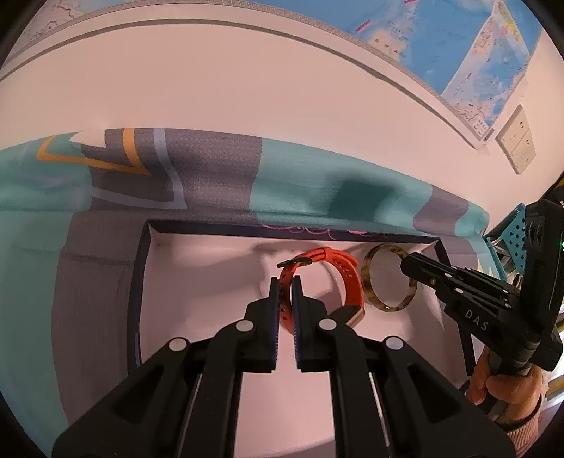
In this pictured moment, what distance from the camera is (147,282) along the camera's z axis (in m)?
0.114

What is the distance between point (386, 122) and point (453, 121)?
10.5 cm

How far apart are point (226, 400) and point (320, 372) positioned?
0.370 ft

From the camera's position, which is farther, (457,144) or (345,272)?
(457,144)

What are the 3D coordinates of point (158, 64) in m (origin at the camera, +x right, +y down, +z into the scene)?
(-0.093, -0.121, 0.105)

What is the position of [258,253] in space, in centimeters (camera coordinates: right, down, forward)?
(-1.9, 1.9, 16.2)

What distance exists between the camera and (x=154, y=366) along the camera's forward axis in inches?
1.90

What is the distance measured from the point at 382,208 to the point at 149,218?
0.256 m

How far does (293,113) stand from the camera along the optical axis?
0.167m

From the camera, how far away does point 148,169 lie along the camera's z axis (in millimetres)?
160

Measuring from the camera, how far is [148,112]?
136mm

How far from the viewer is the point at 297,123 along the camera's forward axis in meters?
0.176

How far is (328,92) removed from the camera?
0.154m

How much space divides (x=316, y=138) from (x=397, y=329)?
0.196 meters

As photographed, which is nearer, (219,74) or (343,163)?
(219,74)

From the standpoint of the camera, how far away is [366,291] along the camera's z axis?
0.545 ft

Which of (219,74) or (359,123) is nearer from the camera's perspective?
(219,74)

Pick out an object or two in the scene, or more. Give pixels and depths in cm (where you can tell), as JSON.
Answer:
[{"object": "orange watch band", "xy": [347, 282]}, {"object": "white box", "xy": [211, 288], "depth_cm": 13.7}]
